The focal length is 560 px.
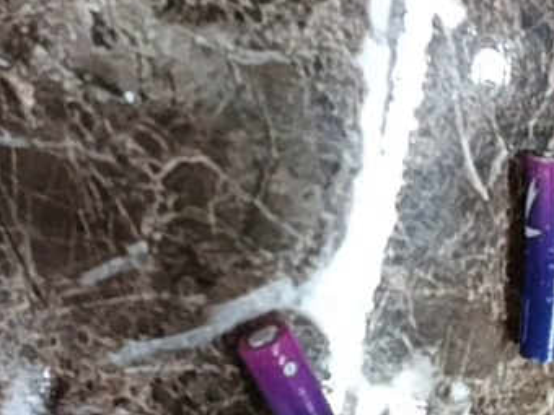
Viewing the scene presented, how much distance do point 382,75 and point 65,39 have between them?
5.6cm

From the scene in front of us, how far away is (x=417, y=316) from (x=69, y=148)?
0.073m

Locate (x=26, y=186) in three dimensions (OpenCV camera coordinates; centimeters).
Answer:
(-4.4, -0.3, 9.1)

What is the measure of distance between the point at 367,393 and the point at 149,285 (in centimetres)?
4.9

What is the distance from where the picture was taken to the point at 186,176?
96mm

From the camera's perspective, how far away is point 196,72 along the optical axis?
3.65 inches

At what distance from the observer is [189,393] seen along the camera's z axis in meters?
0.103

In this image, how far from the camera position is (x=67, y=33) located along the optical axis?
0.088 m

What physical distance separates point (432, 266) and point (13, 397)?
0.086 meters

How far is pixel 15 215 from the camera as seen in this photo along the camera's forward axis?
9.2 cm

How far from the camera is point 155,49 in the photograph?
91mm

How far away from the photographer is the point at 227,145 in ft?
0.314

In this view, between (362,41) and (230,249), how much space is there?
0.044m

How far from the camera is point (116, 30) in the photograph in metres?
0.089

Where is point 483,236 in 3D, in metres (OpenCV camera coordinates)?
(0.041, 0.006, 0.107)

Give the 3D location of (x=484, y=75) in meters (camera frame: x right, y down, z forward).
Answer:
(0.041, -0.025, 0.102)

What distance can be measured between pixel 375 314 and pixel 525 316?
0.032 metres

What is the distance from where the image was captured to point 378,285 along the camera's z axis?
0.105m
